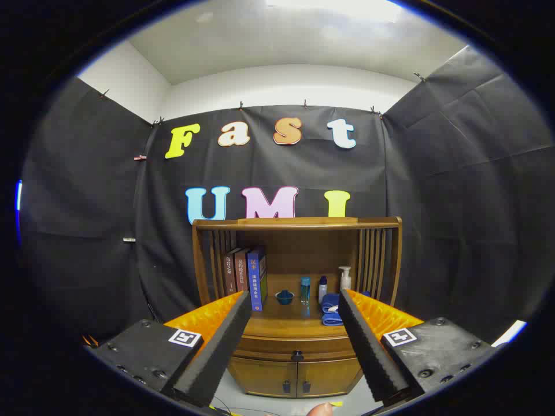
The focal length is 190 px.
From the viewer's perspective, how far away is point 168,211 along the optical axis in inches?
45.17

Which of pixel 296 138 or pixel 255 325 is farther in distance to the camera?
pixel 296 138

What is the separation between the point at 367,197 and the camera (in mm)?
1179

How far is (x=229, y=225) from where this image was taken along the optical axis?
0.483 metres

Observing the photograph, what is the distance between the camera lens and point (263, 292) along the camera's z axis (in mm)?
680

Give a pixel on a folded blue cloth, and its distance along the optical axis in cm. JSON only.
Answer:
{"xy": [330, 309], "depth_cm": 49.6}

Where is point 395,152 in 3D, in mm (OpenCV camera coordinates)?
(865, -490, 1166)

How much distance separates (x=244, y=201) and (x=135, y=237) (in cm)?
87.3

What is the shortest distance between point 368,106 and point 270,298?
1.943m

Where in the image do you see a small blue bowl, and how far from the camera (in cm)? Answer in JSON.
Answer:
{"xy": [284, 297], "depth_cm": 67.4}

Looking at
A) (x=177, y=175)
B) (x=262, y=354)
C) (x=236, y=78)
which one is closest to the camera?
(x=262, y=354)

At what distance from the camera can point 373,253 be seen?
598mm

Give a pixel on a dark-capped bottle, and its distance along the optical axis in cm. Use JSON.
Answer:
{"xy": [322, 288], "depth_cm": 65.7}

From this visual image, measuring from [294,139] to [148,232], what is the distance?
129.8 cm

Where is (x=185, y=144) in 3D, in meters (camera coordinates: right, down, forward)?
(-0.714, -0.564, 1.264)

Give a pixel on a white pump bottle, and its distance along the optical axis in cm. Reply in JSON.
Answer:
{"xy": [345, 278], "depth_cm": 66.2}

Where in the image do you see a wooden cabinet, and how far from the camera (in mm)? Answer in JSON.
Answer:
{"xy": [296, 323], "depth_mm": 511}

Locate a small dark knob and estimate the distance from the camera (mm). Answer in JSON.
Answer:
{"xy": [297, 356], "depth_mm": 377}

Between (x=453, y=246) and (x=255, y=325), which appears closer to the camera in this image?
(x=255, y=325)

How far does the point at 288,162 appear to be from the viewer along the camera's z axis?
124.8 centimetres

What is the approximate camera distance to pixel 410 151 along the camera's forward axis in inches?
39.66

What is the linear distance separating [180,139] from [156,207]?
0.625 m

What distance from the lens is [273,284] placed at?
2.524ft
